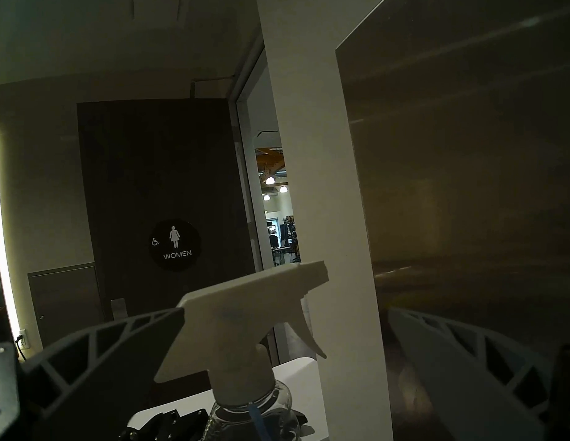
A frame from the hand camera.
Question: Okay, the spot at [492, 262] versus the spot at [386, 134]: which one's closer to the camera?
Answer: The spot at [492, 262].

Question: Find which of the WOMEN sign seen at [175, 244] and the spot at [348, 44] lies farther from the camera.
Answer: The WOMEN sign seen at [175, 244].

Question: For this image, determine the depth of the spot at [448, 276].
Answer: 213 mm.

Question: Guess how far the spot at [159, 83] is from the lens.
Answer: 1893 mm.

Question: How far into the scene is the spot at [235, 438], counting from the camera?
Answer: 150 mm.

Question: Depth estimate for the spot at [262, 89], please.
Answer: 2419 mm.

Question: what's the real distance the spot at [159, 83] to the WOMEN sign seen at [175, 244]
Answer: 1064 mm.

